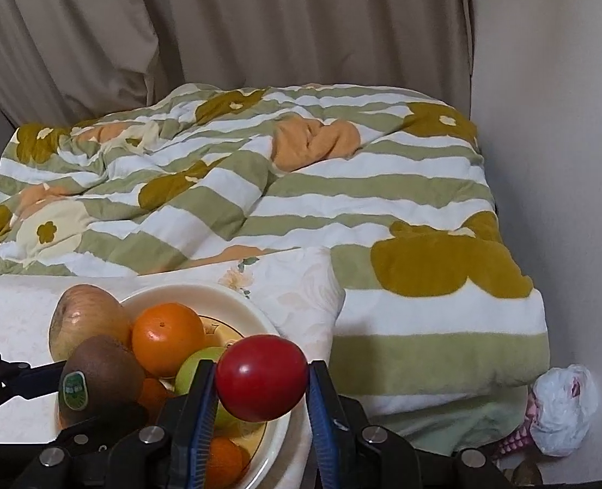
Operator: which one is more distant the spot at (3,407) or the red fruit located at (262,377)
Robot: The spot at (3,407)
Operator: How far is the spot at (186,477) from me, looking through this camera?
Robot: 5.8cm
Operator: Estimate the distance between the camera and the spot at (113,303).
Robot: 21.2cm
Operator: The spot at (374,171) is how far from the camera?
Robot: 69.3cm
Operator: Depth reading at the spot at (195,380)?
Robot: 9.5cm
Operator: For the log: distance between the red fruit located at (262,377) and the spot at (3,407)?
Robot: 35.1cm
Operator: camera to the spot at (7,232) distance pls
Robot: 79.4cm
